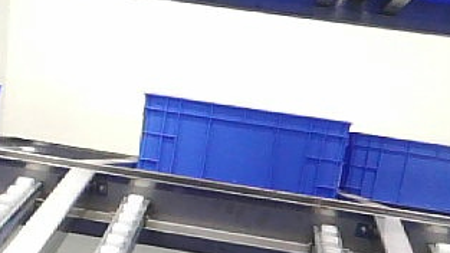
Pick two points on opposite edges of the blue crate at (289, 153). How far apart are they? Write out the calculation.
Physical size ≈ 42.7 cm
Opposite edges: (142, 132), (343, 160)
Apparent size = √((343 − 142)² + (160 − 132)²) = 203 px
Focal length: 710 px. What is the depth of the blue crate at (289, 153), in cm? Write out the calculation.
Distance = focal length × physical size ÷ apparent size = 710 × 42.7 ÷ 203 = 149.3 cm
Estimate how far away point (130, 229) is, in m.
1.006
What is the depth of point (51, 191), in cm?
111.7
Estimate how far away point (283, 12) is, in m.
2.067
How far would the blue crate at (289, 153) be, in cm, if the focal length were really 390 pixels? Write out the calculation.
Distance = focal length × physical size ÷ apparent size = 390 × 42.7 ÷ 203 = 82.0 cm
